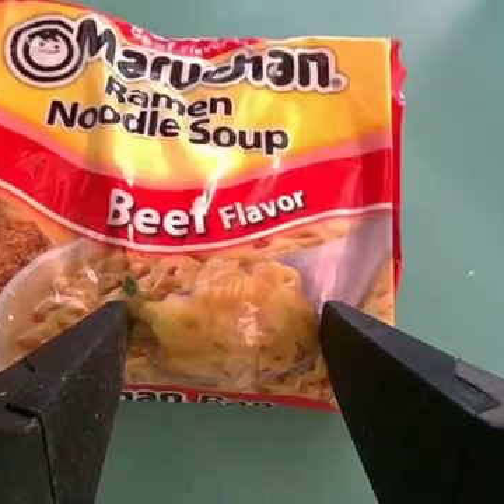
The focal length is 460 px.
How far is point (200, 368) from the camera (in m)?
0.109
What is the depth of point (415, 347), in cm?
8.2
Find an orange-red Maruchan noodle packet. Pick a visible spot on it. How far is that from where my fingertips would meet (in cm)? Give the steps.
Where the fingertips would meet: pixel (235, 330), depth ≈ 10.9 cm
Orange-red Maruchan noodle packet: pixel (149, 170), depth ≈ 11.7 cm
Forward = object depth - fingertip depth = 11.7 - 10.9 = 0.8 cm
Right of the fingertips ≈ -2.1 cm
Down from the fingertips ≈ -4.0 cm
Total distance = √(forward² + right² + down²) = √(0.8² + (-2.1)² + (-4.0)²) = 4.6 cm
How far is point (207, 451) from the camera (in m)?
0.125
